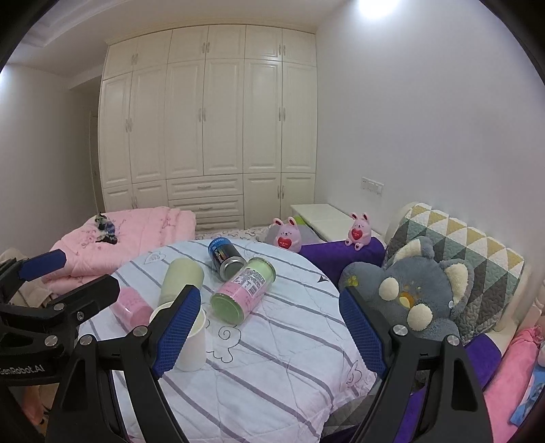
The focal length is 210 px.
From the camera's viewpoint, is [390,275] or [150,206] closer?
[390,275]

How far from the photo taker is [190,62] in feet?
4.833

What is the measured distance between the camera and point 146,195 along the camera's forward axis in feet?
6.185

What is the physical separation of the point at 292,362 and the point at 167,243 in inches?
40.95

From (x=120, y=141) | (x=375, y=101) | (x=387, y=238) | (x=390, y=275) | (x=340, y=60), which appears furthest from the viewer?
(x=120, y=141)

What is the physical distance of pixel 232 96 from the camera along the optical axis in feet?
5.658

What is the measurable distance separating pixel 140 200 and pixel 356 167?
2074mm

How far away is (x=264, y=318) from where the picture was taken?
0.345m

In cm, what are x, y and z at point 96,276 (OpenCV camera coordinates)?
(-84.4, 21.0, 76.1)

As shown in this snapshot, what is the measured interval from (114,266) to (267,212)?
5.515 ft

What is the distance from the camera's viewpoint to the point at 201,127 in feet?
5.850

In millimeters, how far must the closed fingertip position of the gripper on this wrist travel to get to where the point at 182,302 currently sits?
56

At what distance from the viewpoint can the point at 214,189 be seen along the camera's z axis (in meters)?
2.040

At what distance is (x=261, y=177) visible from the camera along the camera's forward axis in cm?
210.6

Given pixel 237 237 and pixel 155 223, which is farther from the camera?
pixel 237 237

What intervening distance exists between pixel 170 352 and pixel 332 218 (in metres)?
1.636

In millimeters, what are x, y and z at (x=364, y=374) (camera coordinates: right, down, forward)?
(164, 240, 273)

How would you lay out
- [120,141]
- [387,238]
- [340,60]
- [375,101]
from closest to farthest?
[387,238]
[375,101]
[340,60]
[120,141]

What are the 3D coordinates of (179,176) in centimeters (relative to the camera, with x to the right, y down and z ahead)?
(-88.7, -57.4, 190.7)

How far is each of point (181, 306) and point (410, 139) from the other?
1326 millimetres

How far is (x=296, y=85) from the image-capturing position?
179.4 cm

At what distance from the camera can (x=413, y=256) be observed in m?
0.666

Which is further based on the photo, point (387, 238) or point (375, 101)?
point (375, 101)

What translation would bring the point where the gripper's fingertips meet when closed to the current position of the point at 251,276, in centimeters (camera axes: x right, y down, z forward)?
(-3.1, 3.8, 23.5)

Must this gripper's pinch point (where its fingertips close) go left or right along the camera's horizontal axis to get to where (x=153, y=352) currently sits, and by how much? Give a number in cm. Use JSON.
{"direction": "left", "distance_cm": 4.6}

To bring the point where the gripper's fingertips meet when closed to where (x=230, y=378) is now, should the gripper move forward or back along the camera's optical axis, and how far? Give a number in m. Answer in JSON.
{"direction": "forward", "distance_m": 0.102}

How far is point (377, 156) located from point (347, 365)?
4.470ft
